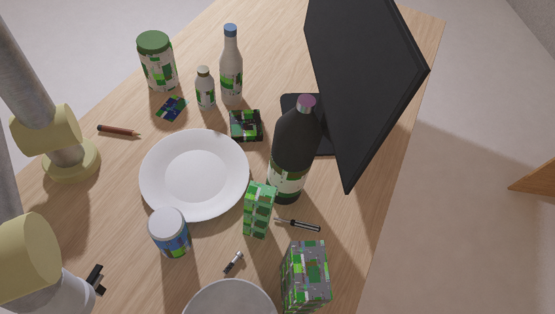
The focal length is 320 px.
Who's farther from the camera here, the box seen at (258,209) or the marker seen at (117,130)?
Seen from the camera, of the box seen at (258,209) and the marker seen at (117,130) the further one is the marker.
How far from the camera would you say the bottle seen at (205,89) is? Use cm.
From the look of it, the bottle seen at (205,89) is 80.9 centimetres from the camera.
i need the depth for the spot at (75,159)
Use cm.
The range from the camera to the spot at (75,159) is 70.1 centimetres.
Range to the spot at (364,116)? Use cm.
The camera is separated from the spot at (364,116) by 55.2 centimetres.
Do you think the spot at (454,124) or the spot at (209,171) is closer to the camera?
Of the spot at (454,124) and the spot at (209,171), the camera is closer to the spot at (209,171).
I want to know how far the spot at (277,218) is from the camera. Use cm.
The range from the camera to the spot at (277,218) is 72.1 centimetres.
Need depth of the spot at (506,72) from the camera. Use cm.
The spot at (506,72) lies at roughly 228.4 centimetres from the camera.
